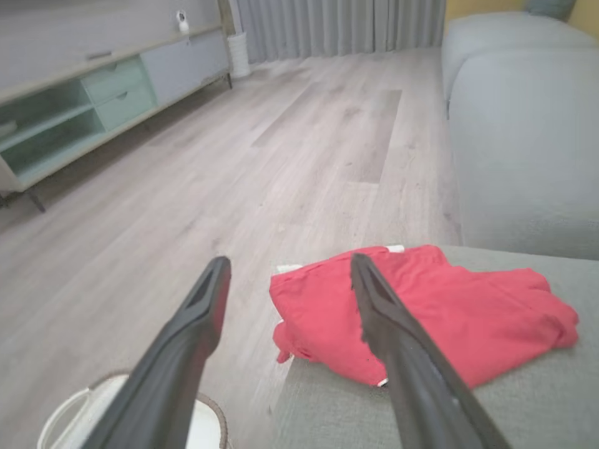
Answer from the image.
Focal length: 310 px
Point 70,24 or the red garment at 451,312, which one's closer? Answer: The red garment at 451,312.
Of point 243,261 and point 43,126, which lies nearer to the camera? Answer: Point 243,261.
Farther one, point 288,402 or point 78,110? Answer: Point 78,110.
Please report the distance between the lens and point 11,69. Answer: Roughly 4.8 feet.
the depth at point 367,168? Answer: Roughly 4.3 feet.
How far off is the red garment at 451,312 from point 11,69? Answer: Roughly 7.2 feet.
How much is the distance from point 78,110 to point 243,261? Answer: Roughly 4.4 feet.
